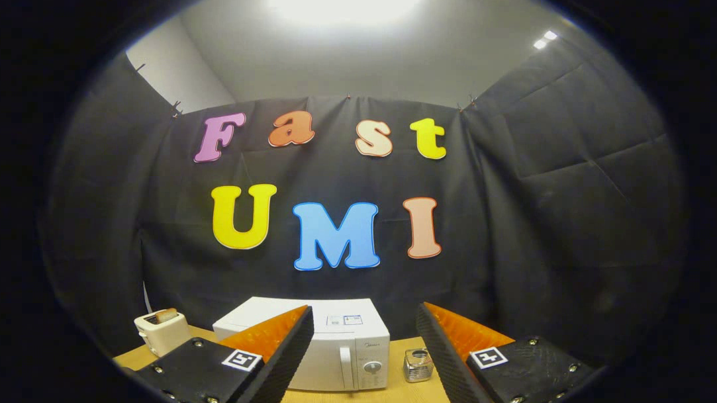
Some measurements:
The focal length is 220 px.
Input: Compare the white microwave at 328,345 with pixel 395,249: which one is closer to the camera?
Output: white microwave at 328,345
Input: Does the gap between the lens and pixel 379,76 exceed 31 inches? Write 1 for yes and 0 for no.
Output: 1
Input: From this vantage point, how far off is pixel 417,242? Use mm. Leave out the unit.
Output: 866
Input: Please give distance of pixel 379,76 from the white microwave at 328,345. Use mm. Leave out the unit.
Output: 2220
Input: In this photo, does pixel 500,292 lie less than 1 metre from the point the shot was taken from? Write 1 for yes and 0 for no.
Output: 1
